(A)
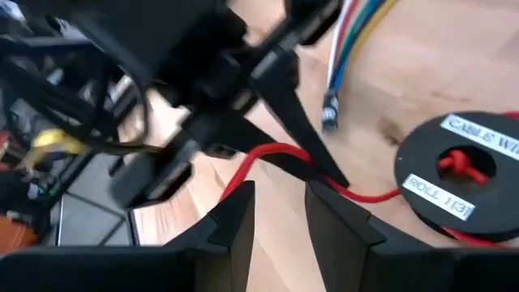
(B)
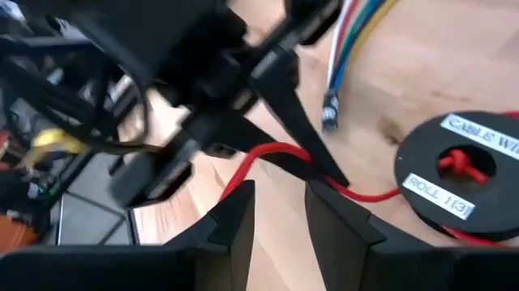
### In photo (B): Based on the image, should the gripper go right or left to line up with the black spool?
right

